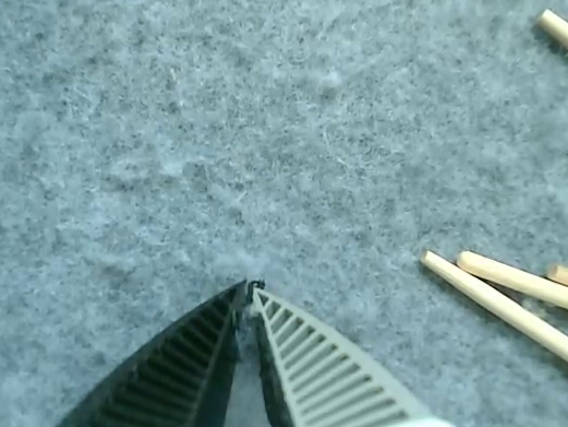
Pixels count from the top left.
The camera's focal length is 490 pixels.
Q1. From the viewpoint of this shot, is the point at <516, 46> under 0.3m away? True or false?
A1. True.

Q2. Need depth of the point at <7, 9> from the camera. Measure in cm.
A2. About 14.0cm.

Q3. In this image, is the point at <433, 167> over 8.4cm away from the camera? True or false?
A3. True.

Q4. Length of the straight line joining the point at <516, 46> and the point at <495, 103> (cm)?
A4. Just about 1.8cm.

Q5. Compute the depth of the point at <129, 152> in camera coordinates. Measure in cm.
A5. 13.7cm or so.

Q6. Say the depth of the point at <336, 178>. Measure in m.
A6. Looks like 0.138m.

